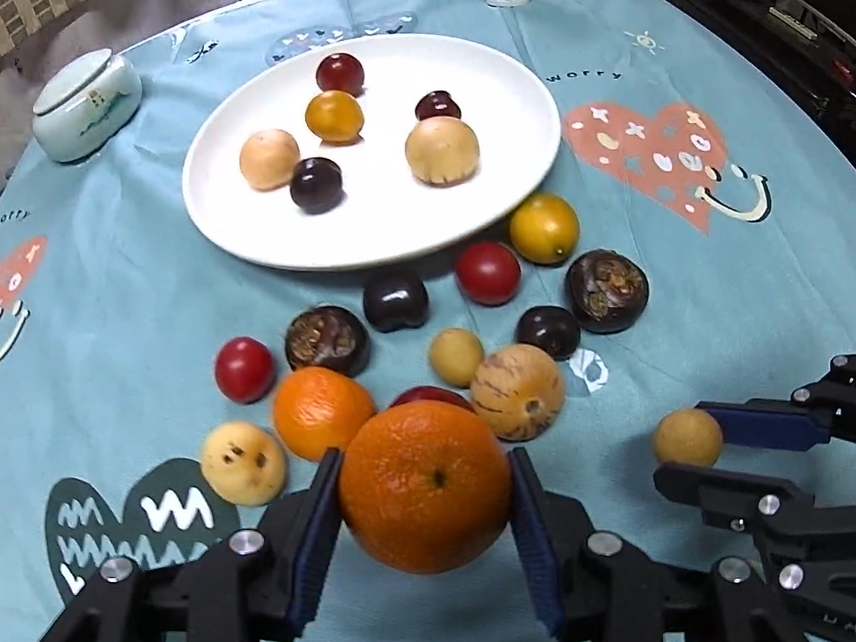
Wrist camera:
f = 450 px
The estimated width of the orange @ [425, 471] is 41 mm.
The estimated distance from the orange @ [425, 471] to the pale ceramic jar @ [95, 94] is 472 mm.
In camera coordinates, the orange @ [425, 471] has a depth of 95 mm.
